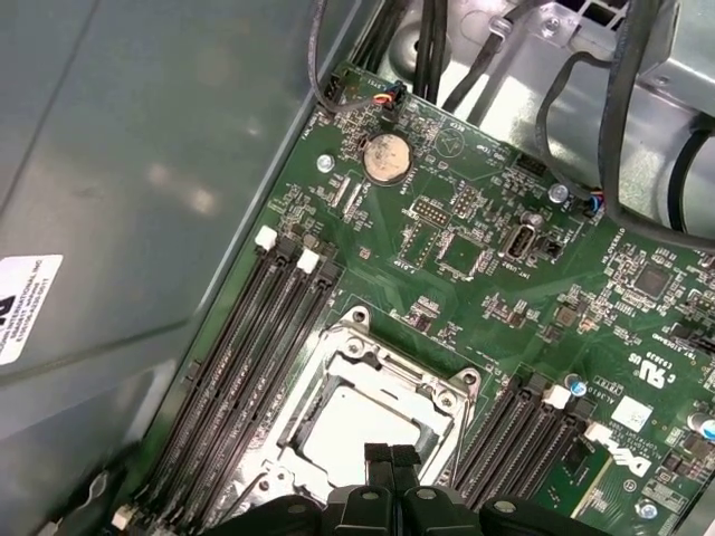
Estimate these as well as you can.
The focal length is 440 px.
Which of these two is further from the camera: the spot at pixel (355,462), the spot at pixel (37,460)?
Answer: the spot at pixel (355,462)
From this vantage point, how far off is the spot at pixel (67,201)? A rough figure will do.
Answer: around 98 millimetres
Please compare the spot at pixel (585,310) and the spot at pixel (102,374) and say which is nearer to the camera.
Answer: the spot at pixel (102,374)
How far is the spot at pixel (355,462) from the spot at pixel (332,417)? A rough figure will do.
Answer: around 23 millimetres
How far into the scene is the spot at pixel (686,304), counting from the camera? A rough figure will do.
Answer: around 182 millimetres
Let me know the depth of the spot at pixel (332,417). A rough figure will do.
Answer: around 195 millimetres
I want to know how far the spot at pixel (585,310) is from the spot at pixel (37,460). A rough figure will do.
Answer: around 214 millimetres
